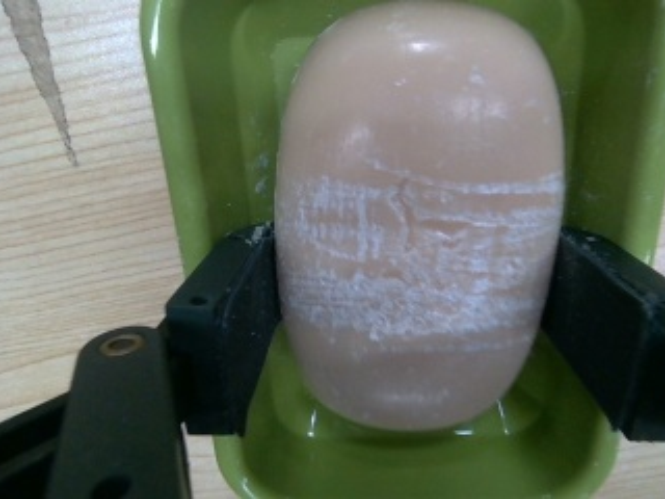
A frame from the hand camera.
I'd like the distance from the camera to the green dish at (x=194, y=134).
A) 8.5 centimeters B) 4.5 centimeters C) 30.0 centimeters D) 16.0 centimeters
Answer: A) 8.5 centimeters
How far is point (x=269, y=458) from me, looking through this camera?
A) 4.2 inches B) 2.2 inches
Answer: A) 4.2 inches
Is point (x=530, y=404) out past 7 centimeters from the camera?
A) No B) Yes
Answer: B) Yes
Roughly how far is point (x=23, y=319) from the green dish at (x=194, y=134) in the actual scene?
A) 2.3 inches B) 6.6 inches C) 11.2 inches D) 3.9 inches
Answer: D) 3.9 inches
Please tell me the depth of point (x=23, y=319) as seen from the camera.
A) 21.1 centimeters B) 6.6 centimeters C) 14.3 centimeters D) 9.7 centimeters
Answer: C) 14.3 centimeters
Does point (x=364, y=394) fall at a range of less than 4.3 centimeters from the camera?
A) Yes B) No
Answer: B) No
